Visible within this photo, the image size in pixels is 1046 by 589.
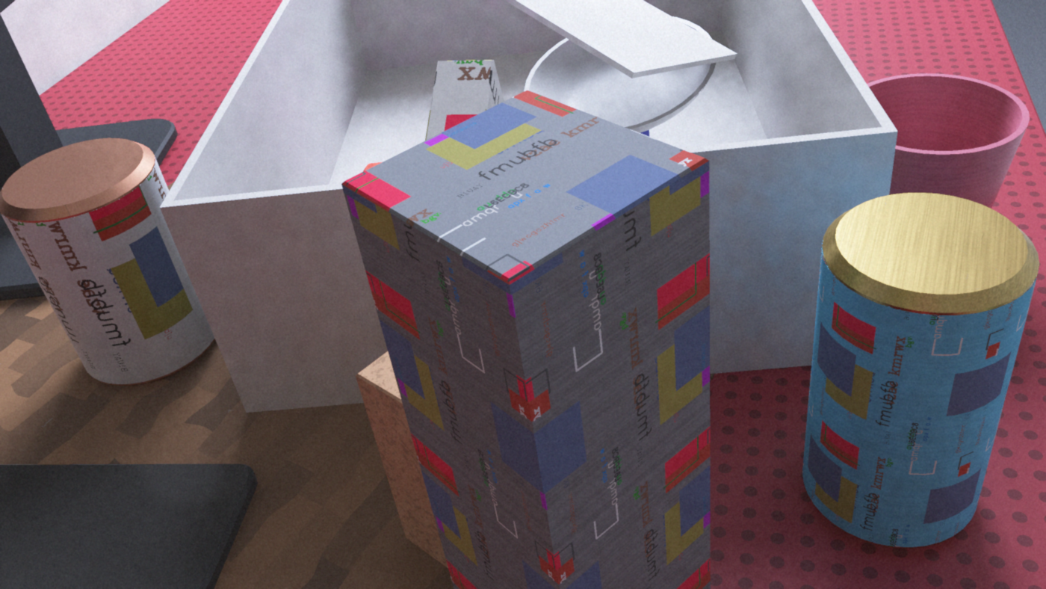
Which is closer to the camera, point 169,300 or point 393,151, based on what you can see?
point 169,300

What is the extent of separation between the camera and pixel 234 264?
0.407 metres

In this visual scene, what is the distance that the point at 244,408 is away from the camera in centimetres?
46.0

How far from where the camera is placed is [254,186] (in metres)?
0.488

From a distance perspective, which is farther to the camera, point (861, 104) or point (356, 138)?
point (356, 138)

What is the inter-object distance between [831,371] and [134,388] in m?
0.351

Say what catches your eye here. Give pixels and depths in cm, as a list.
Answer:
- can (107,258): 43.9 cm

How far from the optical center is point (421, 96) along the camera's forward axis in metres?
0.721

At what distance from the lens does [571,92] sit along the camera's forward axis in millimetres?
583

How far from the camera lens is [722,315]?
1.381 ft

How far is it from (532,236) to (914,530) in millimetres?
221

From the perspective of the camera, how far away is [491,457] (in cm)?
24.9

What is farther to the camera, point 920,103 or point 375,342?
point 920,103

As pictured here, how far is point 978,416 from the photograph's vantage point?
0.312 m

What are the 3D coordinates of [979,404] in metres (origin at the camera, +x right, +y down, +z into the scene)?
(0.151, 0.036, 0.308)

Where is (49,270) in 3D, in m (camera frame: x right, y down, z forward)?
(-0.223, -0.011, 0.441)

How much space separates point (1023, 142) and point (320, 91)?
0.448 m

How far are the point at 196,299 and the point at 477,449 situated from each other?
284 millimetres
